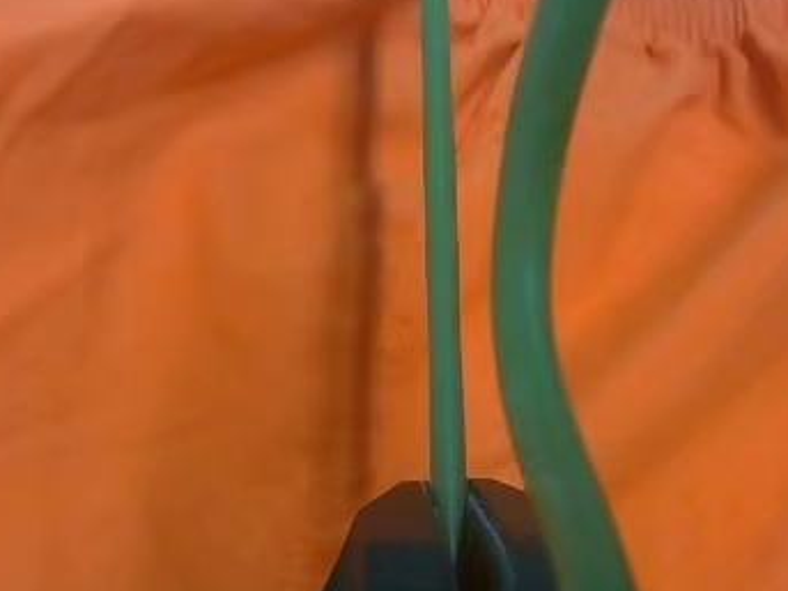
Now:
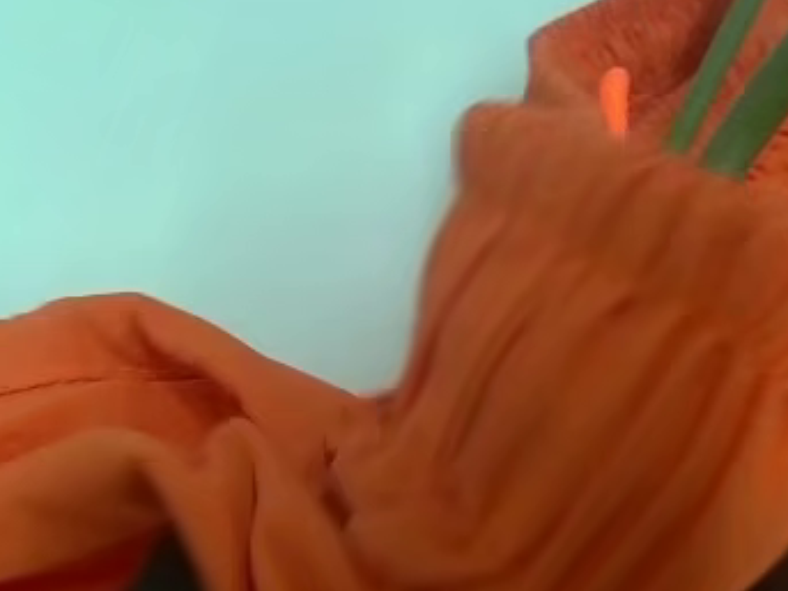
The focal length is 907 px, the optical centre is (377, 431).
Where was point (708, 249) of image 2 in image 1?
moved
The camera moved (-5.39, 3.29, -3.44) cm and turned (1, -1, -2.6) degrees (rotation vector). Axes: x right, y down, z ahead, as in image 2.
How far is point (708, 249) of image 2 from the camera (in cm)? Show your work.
Match in image 1: it moved, so can't triangulate
Depth by eye ≈ 6.2 cm
